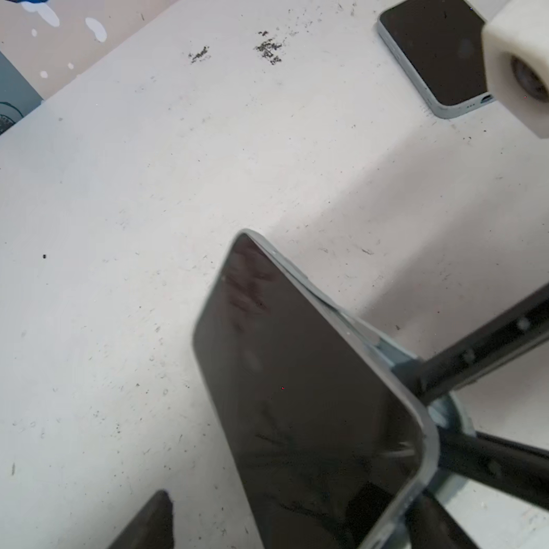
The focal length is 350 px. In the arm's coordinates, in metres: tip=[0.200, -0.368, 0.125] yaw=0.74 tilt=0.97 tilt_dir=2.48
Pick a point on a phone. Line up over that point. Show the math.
Phone: pixel (429, 31)
Spot straight below the gripper: (298, 507)
Error right in the picture ≈ 0.113 m
Error up in the picture ≈ 0.352 m
Picture right, in the arm's axes = (cos(yaw), sin(yaw)) = (cos(0.74), sin(0.74)) = (0.738, 0.674)
Picture up, in the arm's axes = (-sin(yaw), cos(yaw)) = (-0.674, 0.738)
Move = error right × picture right + error up × picture up = 0.113 × (0.738, 0.674) + 0.352 × (-0.674, 0.738) = (-0.154, 0.336) m
Goal = tip + move = (0.200, -0.368) + (-0.154, 0.336) = (0.046, -0.032) m
Length of the move = √((-0.154)² + 0.336²) = 0.370 m
Lined up to begin with (within 0.02 m)? 0.370 ≥ 0.02, so no
